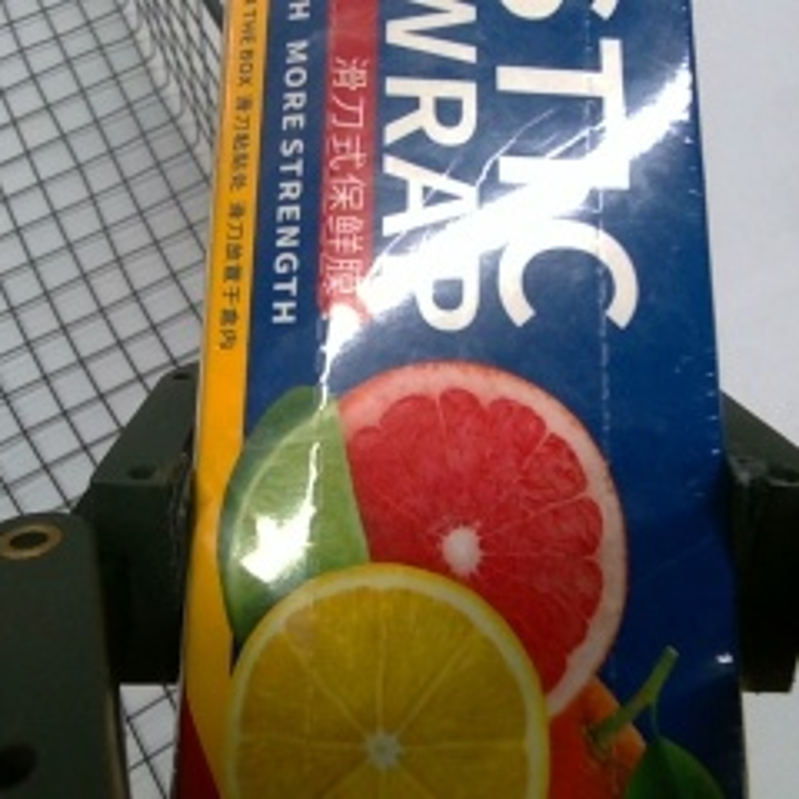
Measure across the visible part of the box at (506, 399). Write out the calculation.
Physical size ≈ 5.7 cm
Edges: (201, 399), (717, 399)
Apparent size = 717 - 201 = 516 px
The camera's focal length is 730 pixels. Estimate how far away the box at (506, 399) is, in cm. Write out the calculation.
Distance from the camera = focal length × physical size / apparent size = 730 × 5.7 / 516 = 8.1 cm
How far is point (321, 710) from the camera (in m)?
0.072
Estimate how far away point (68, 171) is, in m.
0.257
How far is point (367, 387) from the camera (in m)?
0.079
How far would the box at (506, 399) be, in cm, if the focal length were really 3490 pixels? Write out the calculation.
Distance from the camera = focal length × physical size / apparent size = 3490 × 5.7 / 516 = 38.6 cm
